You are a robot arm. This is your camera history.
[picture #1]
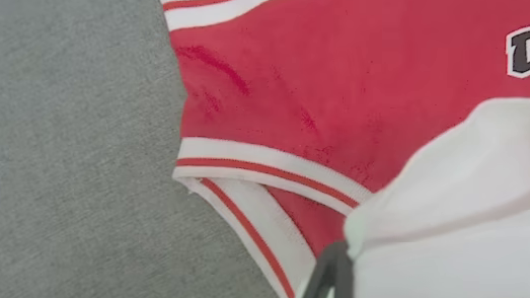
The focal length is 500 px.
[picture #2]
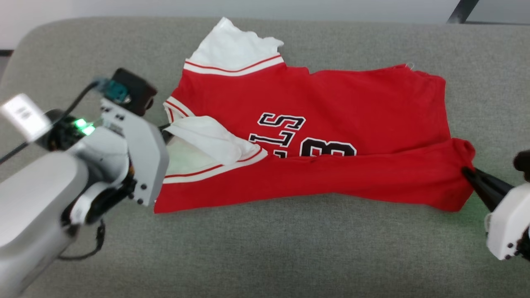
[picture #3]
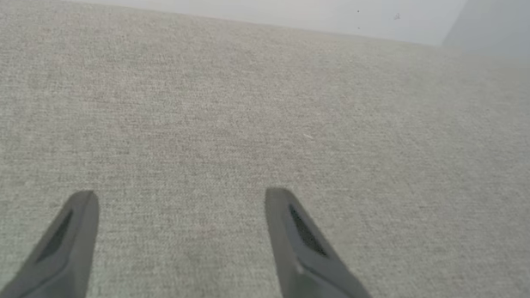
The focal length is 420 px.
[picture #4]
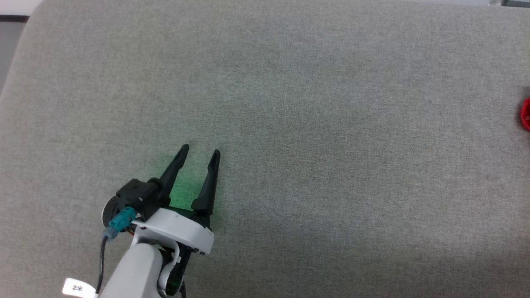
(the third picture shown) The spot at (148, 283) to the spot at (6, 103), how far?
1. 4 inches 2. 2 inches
1
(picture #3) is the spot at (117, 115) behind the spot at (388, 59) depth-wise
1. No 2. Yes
1
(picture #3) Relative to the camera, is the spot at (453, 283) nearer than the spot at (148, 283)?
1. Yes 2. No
2
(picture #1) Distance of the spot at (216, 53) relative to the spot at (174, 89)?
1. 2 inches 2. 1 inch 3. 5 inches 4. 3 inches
2
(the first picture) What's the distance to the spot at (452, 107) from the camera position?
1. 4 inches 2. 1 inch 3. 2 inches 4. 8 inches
4
